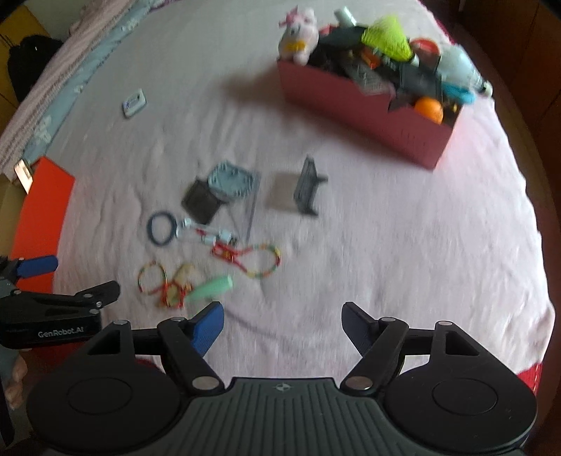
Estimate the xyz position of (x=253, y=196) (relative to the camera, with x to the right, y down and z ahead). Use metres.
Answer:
(-0.041, -0.068, 0.371)

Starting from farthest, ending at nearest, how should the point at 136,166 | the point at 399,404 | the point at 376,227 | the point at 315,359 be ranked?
the point at 136,166, the point at 376,227, the point at 315,359, the point at 399,404

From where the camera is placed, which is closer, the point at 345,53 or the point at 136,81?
the point at 345,53

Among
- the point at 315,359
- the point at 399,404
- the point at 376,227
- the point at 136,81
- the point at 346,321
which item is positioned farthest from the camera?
the point at 136,81

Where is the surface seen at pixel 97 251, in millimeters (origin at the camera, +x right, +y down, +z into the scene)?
(-342, 13, 398)

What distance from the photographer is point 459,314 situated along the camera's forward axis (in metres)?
0.28

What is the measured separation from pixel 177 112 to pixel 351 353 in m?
0.53

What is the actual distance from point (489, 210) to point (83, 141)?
0.92 metres

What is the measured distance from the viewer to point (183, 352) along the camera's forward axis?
71mm

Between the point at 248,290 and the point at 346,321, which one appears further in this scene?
the point at 248,290

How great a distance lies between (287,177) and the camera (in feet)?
1.22

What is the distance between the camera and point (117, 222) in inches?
15.97

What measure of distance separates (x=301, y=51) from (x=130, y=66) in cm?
69.3

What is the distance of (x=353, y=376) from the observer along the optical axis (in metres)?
0.06

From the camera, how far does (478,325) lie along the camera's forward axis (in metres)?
0.27

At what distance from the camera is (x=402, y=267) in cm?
30.9

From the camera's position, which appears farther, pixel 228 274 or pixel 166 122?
pixel 166 122

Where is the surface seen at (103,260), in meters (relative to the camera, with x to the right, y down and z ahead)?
(-0.321, 0.028, 0.390)

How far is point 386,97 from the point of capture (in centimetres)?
28.3

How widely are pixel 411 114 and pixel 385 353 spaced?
1.043 ft

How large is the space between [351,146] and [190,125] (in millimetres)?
299

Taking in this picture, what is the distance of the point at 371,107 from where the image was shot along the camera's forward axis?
314 mm

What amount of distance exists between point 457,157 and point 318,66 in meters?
0.26
